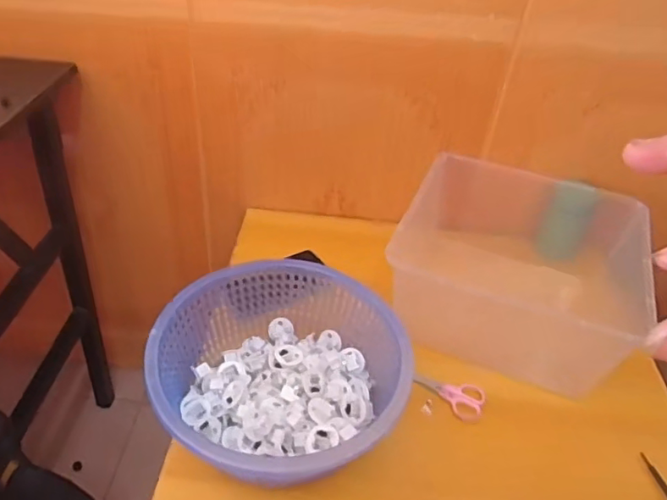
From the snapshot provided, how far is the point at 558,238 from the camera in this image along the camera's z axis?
2.839 feet

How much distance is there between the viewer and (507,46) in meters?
0.761

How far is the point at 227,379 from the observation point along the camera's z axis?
23.42 inches

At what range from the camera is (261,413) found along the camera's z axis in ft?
1.864

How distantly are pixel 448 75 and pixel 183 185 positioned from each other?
18.33 inches

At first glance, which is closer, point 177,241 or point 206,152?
point 206,152

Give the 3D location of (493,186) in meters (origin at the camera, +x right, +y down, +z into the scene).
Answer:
(0.247, -0.099, 0.865)

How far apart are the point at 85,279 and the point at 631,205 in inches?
34.35

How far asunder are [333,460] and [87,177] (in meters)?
0.679

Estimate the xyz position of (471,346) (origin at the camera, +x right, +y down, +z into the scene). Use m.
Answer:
(0.168, 0.119, 0.688)

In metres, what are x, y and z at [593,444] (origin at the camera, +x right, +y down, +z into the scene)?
(0.289, 0.217, 0.635)

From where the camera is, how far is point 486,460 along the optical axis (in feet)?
2.094

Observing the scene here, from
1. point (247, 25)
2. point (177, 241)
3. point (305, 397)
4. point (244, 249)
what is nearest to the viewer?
point (305, 397)

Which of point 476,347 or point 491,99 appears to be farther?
point 491,99

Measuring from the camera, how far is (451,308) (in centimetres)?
69.2

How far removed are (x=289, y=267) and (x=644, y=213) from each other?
478mm

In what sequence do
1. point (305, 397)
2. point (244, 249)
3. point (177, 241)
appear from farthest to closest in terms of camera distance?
point (177, 241), point (244, 249), point (305, 397)

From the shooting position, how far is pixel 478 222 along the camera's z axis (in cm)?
88.8

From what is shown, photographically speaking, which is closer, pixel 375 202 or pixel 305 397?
pixel 305 397

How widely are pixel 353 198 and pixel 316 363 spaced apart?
1.151 feet

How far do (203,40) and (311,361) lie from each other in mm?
473

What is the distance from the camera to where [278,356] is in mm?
631

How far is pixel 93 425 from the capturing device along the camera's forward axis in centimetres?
113.6
